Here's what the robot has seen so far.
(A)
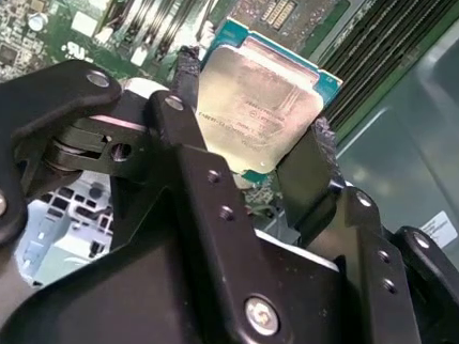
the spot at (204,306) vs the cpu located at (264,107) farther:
The cpu located at (264,107).
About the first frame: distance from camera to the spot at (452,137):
21 centimetres.
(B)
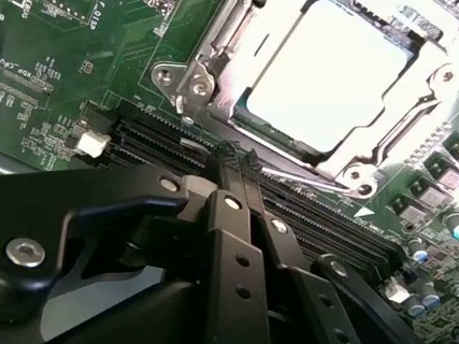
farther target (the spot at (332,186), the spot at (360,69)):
The spot at (332,186).
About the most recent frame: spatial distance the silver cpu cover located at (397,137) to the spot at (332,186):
3 centimetres.
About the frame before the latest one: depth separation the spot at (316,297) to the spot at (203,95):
5 centimetres.
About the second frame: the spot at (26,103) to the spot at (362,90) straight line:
12 centimetres.
